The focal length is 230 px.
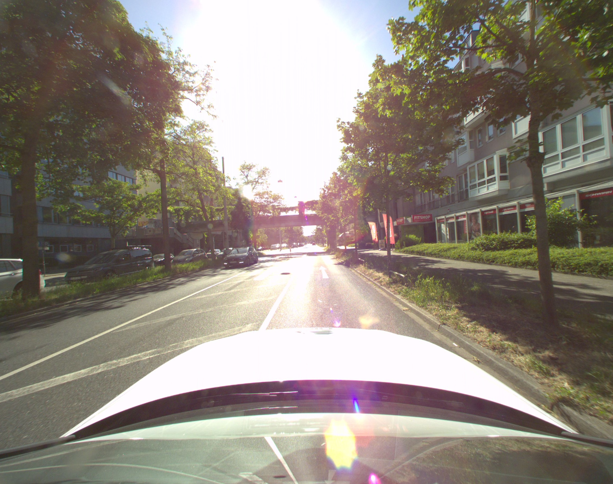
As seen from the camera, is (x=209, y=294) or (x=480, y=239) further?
(x=480, y=239)

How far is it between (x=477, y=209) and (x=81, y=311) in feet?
65.7

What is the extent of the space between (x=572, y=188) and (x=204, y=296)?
16.6 m

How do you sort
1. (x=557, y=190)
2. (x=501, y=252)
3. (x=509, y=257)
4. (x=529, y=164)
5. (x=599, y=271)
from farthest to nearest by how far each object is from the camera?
1. (x=557, y=190)
2. (x=501, y=252)
3. (x=509, y=257)
4. (x=599, y=271)
5. (x=529, y=164)

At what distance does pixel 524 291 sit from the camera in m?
5.02

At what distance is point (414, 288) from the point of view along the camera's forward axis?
19.8ft

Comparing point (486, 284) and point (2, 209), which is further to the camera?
point (2, 209)

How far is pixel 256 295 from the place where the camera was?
6.96m

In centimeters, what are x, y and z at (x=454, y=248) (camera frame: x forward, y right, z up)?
(1269, 796, -45)

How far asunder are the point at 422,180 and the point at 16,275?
599 inches

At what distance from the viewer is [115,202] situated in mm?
20989

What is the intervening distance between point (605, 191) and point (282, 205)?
1221 inches

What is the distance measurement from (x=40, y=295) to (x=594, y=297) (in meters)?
14.4

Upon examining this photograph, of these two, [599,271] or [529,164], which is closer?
[529,164]

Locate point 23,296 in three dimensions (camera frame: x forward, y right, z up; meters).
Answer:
(6.98, -8.75, -1.66)

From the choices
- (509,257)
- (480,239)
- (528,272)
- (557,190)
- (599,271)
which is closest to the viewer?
(599,271)

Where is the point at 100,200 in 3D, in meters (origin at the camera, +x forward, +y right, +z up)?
(24.26, -22.27, 4.21)

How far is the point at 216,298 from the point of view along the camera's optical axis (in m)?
6.60

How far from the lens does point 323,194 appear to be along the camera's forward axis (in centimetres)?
2218

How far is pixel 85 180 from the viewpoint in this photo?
34.8 ft

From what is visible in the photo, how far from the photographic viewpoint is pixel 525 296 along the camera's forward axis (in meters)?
4.37

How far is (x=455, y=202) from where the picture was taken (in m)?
20.8

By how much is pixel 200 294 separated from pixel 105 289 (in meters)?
4.68
